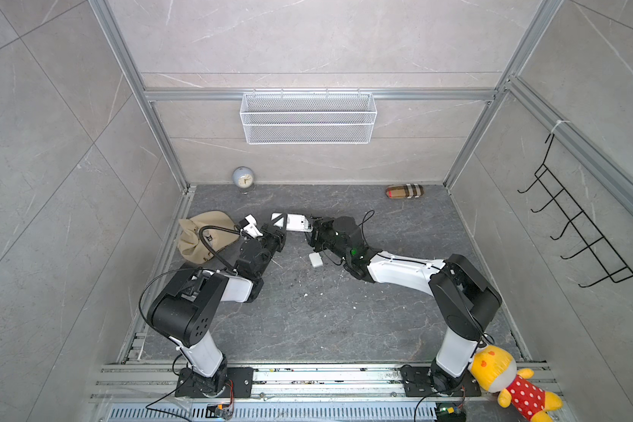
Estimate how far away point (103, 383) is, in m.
0.76
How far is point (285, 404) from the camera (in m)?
0.72
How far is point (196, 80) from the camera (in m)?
0.91
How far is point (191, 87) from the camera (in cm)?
92.3
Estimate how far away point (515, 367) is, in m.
0.72
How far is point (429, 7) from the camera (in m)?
0.76
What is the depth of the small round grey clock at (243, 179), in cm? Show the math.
Edge pixels: (243, 165), (243, 193)
Physical size ≈ 12.2 cm
Apparent size = 193 - 165 = 28 px
Focal length ≈ 280 px
Depth = focal length × physical size / apparent size = 280 × 12.2 / 28 = 122.0 cm
